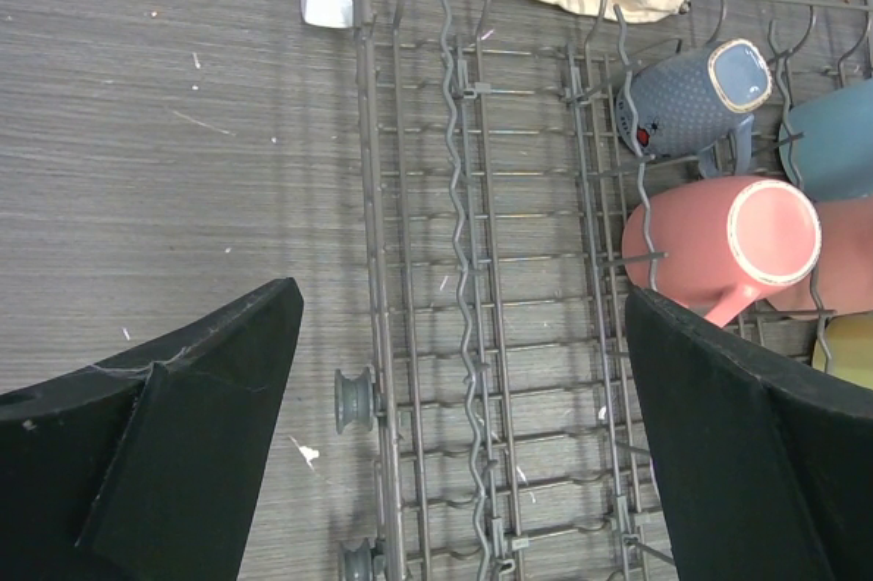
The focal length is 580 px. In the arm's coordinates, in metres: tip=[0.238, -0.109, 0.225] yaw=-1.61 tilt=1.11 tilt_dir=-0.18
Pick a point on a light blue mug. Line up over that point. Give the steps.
Light blue mug: pixel (869, 141)
Going straight down, the gripper lands at: (383, 323)
Gap right in the image ≈ 0.319 m
Gap up in the image ≈ 0.128 m
Image right, in the arm's axes = (cos(yaw), sin(yaw)) = (cos(-1.61), sin(-1.61)) = (-0.039, -0.999)
Image up, in the arm's axes = (-sin(yaw), cos(yaw)) = (0.999, -0.039)
Move = gap right * image right + gap up * image up = 0.319 * (-0.039, -0.999) + 0.128 * (0.999, -0.039) = (0.115, -0.324) m
Goal = tip + move = (0.238, -0.109) + (0.115, -0.324) = (0.353, -0.433) m
Length of the move = sqrt(0.115^2 + (-0.324)^2) = 0.344 m
Lined up before the move (within 0.02 m)? 0.344 >= 0.02, so no
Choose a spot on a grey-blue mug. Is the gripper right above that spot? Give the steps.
Grey-blue mug: pixel (696, 97)
Going straight down, the gripper lands at: (383, 323)
Gap right in the image ≈ 0.178 m
Gap up in the image ≈ 0.137 m
Image right, in the arm's axes = (cos(yaw), sin(yaw)) = (cos(-1.61), sin(-1.61)) = (-0.039, -0.999)
Image up, in the arm's axes = (-sin(yaw), cos(yaw)) = (0.999, -0.039)
Move = gap right * image right + gap up * image up = 0.178 * (-0.039, -0.999) + 0.137 * (0.999, -0.039) = (0.130, -0.183) m
Goal = tip + move = (0.238, -0.109) + (0.130, -0.183) = (0.368, -0.292) m
Length of the move = sqrt(0.130^2 + (-0.183)^2) = 0.224 m
Lined up (within 0.02 m)? 0.224 >= 0.02, so no
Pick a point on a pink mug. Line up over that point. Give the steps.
Pink mug: pixel (738, 236)
Going straight down, the gripper lands at: (383, 323)
Gap right in the image ≈ 0.175 m
Gap up in the image ≈ 0.046 m
Image right, in the arm's axes = (cos(yaw), sin(yaw)) = (cos(-1.61), sin(-1.61)) = (-0.039, -0.999)
Image up, in the arm's axes = (-sin(yaw), cos(yaw)) = (0.999, -0.039)
Move = gap right * image right + gap up * image up = 0.175 * (-0.039, -0.999) + 0.046 * (0.999, -0.039) = (0.039, -0.177) m
Goal = tip + move = (0.238, -0.109) + (0.039, -0.177) = (0.277, -0.286) m
Length of the move = sqrt(0.039^2 + (-0.177)^2) = 0.181 m
Lined up before the move (within 0.02 m)? 0.181 >= 0.02, so no
